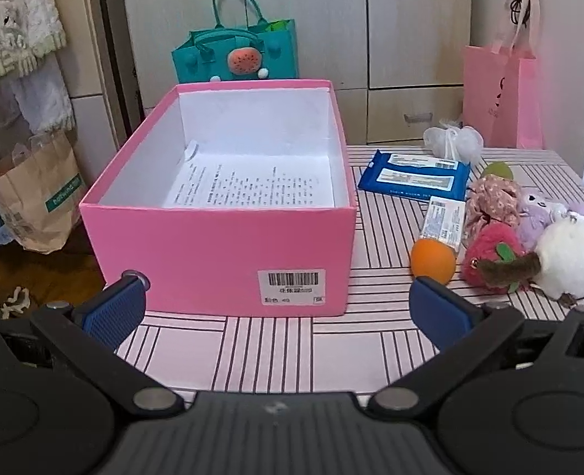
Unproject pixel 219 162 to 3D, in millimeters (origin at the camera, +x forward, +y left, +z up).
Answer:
(548, 98, 102)

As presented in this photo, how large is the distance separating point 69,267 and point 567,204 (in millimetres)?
1466

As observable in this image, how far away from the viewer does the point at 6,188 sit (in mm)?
1009

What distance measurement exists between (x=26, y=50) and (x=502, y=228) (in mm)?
1248

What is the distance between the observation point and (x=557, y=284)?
31.1 cm

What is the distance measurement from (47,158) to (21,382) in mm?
1300

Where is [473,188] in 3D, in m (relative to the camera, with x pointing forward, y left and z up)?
(0.427, -0.203, 0.050)

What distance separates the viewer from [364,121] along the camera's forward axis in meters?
1.27

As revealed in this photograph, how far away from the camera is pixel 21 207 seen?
3.464 feet

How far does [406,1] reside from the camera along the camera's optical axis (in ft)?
3.39

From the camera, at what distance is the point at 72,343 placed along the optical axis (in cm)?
7.7

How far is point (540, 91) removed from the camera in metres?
0.77

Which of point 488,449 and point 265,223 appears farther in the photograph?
point 265,223

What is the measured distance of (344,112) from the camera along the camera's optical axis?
1244mm

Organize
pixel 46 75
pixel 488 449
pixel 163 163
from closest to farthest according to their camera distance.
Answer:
pixel 488 449
pixel 163 163
pixel 46 75

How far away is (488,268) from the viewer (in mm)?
316

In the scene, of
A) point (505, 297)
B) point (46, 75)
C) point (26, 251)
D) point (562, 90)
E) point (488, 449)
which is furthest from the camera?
point (26, 251)

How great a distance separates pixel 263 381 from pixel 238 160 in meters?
0.34

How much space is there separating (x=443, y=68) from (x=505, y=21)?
0.35 m

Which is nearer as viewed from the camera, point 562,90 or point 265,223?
point 265,223

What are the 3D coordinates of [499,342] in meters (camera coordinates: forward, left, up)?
(0.075, -0.042, -0.023)

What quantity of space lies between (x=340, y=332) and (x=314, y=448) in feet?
0.92

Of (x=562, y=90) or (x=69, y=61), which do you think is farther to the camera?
(x=69, y=61)
